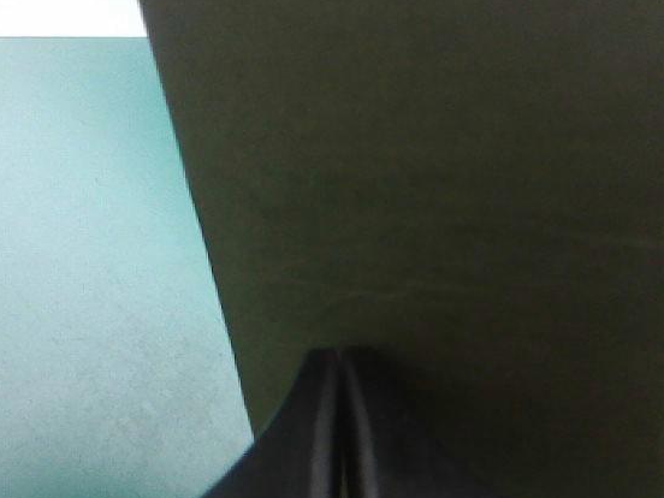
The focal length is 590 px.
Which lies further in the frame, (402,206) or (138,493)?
(138,493)

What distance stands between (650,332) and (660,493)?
2.7 cm

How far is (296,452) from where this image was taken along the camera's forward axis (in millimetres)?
80

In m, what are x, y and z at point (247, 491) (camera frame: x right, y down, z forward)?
(-0.010, 0.029, 0.071)

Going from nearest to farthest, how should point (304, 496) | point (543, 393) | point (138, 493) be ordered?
point (304, 496) < point (543, 393) < point (138, 493)

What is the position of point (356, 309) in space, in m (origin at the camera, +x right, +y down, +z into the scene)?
(0.004, 0.011, 0.109)

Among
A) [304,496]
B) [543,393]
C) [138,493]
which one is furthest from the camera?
[138,493]

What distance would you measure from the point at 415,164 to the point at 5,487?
0.36 m

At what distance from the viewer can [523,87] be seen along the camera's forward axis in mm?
79

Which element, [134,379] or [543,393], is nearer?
[543,393]

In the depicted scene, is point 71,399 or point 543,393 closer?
point 543,393

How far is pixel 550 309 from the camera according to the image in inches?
3.48

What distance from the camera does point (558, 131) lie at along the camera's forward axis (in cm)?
7.9

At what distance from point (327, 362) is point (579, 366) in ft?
0.14

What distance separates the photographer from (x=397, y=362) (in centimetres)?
10.8

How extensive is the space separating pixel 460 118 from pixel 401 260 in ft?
0.09

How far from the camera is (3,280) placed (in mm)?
430

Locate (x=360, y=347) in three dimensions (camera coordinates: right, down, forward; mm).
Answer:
(5, 18, 111)

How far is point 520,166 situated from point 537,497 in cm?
5.8

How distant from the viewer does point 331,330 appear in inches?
4.48

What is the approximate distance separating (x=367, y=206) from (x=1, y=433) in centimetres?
35.7

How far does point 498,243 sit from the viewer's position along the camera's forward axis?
89 millimetres

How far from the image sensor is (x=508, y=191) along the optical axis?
0.09 meters
